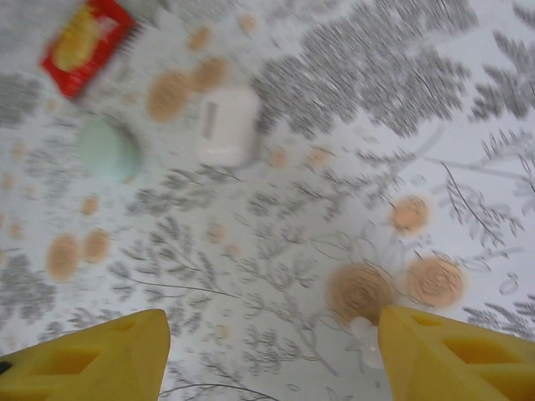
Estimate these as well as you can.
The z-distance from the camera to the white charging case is 22 cm.
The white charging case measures 4 cm across.
